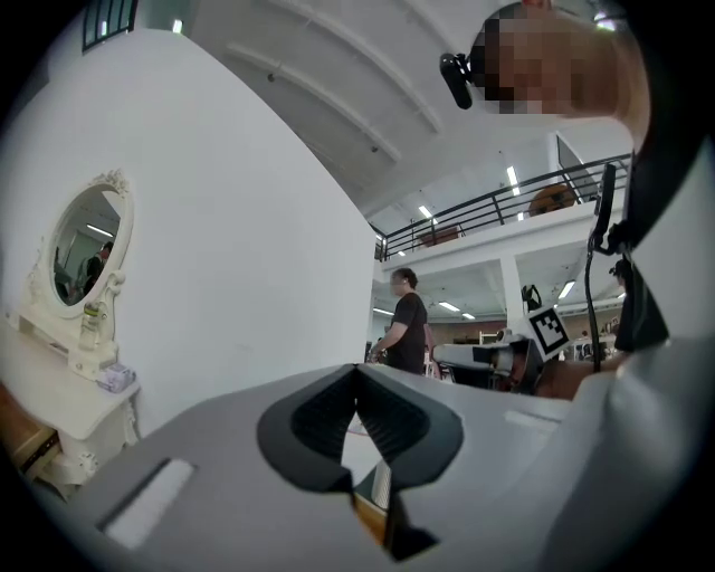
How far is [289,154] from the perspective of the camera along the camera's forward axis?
960 millimetres

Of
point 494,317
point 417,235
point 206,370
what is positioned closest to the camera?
point 206,370

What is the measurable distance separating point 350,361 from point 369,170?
5.423 meters

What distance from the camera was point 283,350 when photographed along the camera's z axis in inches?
31.18

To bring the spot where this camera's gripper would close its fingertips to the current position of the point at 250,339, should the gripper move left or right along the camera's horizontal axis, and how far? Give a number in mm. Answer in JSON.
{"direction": "left", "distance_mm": 501}

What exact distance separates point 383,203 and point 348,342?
4.420 metres

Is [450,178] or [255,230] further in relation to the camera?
[450,178]

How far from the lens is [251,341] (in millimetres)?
703

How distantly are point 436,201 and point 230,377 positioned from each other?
6767 mm

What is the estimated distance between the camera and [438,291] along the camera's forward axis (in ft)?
13.904

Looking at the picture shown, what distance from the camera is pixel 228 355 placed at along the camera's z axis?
2.039 feet

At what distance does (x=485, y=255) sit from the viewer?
2140 mm

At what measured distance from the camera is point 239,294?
27.57 inches

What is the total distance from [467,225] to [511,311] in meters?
2.381

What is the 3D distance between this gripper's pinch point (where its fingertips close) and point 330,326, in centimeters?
92.1

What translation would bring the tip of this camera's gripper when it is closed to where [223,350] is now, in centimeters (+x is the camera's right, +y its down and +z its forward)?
(-59.3, 23.2, 50.3)

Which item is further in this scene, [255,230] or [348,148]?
[348,148]

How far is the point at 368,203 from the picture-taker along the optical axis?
489.9 cm

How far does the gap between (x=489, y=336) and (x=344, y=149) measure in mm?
7896

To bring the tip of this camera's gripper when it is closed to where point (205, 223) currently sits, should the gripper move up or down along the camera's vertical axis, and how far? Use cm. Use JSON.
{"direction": "up", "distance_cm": 34.9}

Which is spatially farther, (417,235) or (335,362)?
(417,235)

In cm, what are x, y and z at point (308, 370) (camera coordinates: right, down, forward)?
(-25.8, 46.5, 85.8)

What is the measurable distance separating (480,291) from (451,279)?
3.760 ft

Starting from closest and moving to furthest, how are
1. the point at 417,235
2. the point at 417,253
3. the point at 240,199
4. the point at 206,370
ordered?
the point at 206,370, the point at 240,199, the point at 417,253, the point at 417,235

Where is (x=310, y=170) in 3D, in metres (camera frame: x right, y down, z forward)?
(-0.329, -0.838, 1.057)

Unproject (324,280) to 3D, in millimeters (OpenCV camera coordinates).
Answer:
(-190, -32, 1022)

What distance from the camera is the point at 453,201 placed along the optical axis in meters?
5.127
